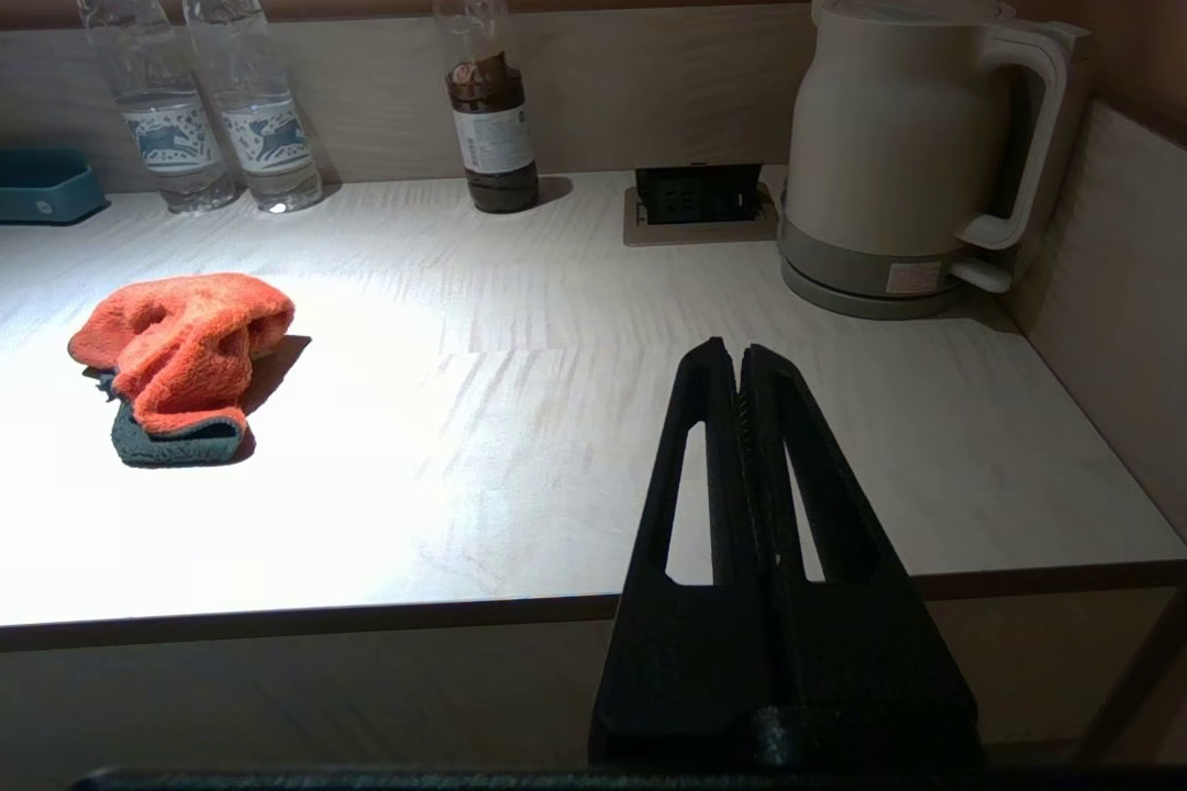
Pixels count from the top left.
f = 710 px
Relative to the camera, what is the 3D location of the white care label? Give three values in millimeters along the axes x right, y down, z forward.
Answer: [-168, -220, 616]
